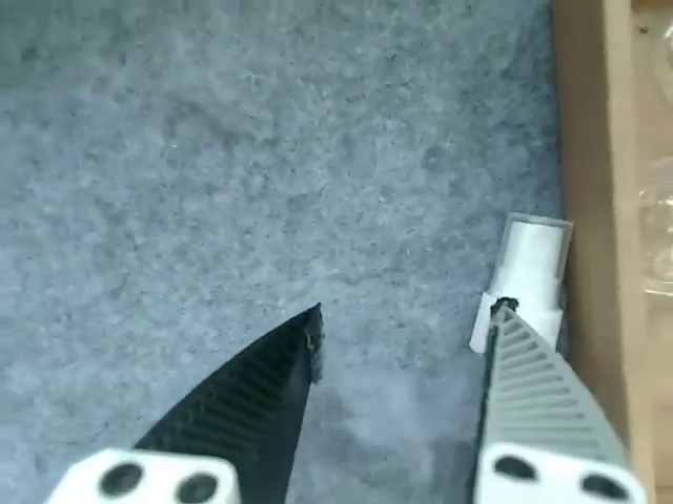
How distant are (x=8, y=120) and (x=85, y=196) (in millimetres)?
38

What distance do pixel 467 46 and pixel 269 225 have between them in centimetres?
8.0

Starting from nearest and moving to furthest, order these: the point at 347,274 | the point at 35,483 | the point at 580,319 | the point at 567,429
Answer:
1. the point at 567,429
2. the point at 580,319
3. the point at 347,274
4. the point at 35,483

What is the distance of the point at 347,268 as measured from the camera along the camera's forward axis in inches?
6.01

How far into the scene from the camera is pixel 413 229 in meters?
0.148

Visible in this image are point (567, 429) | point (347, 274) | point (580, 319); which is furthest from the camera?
point (347, 274)

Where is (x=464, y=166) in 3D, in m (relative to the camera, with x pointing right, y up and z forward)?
(0.039, 0.026, 0.144)

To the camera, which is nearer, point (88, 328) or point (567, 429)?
point (567, 429)

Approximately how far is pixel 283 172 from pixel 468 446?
0.107 meters

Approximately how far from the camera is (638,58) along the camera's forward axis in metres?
0.133

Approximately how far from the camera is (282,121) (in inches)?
5.90

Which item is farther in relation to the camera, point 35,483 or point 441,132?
point 35,483

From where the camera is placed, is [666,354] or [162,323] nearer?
[666,354]

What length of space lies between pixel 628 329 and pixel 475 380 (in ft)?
0.185

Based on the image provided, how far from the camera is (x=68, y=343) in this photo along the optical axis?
17.1cm

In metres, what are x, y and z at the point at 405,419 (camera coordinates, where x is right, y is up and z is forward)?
(0.023, -0.055, 0.156)

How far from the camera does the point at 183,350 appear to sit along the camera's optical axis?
0.165m

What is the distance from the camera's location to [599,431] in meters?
0.078

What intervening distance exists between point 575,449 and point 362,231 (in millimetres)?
89

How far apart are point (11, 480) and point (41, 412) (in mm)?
34

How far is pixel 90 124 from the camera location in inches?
6.26

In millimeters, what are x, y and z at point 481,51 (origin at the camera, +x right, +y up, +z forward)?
(42, 58, 139)

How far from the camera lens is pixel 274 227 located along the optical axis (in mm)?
154
